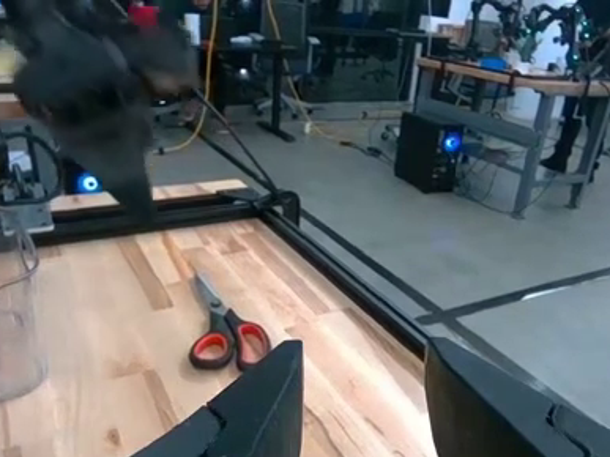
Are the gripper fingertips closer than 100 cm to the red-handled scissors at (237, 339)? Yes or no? yes
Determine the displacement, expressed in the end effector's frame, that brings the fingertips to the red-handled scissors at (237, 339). left by 9.6 cm; down by 16.7 cm; forward by 34.4 cm
